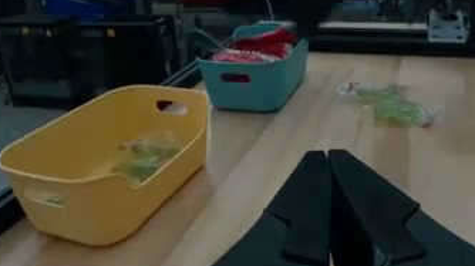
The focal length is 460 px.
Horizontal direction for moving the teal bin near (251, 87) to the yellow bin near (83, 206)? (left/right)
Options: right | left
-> left
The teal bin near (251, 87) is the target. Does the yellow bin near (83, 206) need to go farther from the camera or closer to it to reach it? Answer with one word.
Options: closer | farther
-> farther
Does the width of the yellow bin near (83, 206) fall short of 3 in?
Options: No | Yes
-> No
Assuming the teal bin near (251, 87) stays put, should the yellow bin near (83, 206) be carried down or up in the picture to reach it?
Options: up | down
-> up
